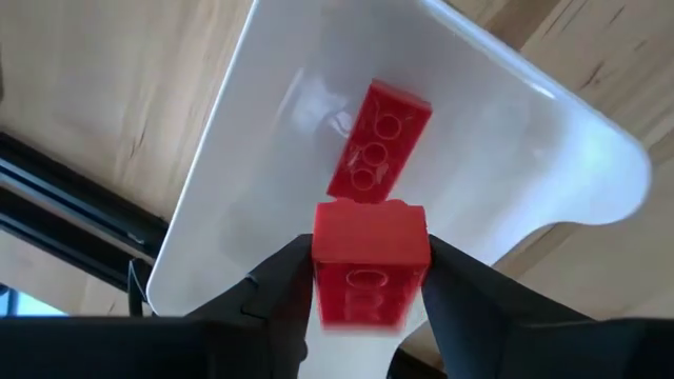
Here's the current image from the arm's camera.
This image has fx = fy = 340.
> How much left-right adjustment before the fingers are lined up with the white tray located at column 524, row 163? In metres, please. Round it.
0.09 to the right
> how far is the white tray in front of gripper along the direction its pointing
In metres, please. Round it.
0.08
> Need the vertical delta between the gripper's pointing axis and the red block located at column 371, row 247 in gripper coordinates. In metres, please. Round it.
0.01 up
